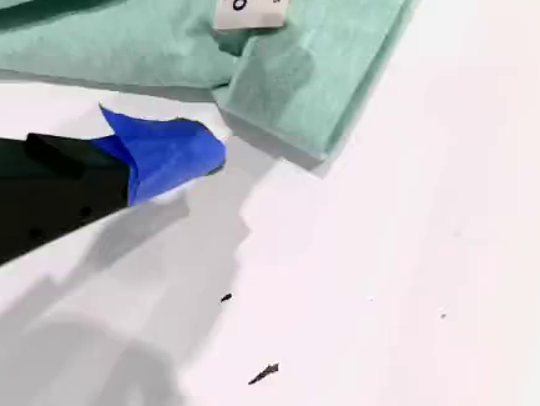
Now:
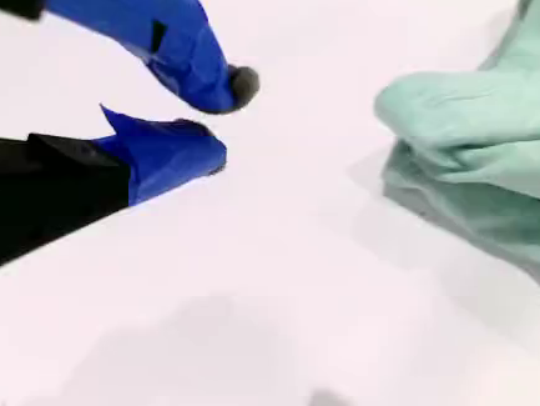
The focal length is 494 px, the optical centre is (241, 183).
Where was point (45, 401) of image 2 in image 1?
out of view
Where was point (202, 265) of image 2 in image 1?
out of view
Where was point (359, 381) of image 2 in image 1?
out of view
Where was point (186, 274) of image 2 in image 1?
out of view
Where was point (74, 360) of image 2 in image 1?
out of view
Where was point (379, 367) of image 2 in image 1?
out of view
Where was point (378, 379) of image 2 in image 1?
out of view
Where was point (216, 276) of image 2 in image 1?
out of view
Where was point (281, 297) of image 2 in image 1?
out of view
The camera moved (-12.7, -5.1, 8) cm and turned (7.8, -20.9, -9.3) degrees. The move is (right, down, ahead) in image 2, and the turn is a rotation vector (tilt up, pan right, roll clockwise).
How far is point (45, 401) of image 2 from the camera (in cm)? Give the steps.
Same point in image 1: out of view, so can't triangulate
Depth by eye ≈ 20.9 cm
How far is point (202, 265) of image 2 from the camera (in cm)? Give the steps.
Same point in image 1: out of view, so can't triangulate
Depth by eye ≈ 19.7 cm
